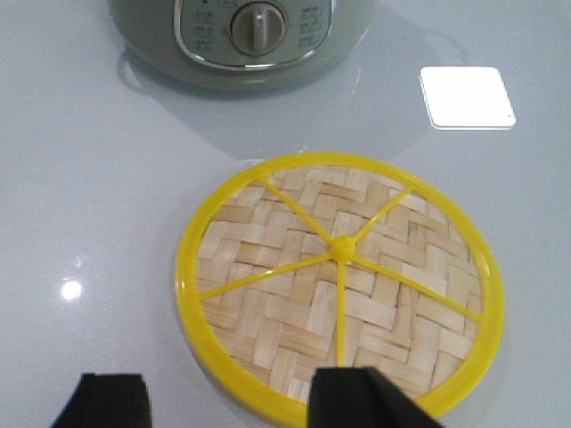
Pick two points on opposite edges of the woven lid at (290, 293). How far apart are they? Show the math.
True span ~ 21.9 cm
Edges: (179, 306), (496, 269)
Span in pixels = sqrt((496 - 179)**2 + (306 - 269)**2) = 319 px
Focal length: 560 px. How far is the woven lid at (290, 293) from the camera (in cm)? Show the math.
Depth = focal length * true span / span in pixels = 560 * 21.9 / 319 = 38.4 cm
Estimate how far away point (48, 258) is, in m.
0.41
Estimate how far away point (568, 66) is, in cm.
53.1
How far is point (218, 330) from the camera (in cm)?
35.9
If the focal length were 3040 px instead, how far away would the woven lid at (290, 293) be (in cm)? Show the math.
Depth = focal length * true span / span in pixels = 3040 * 21.9 / 319 = 208.7 cm
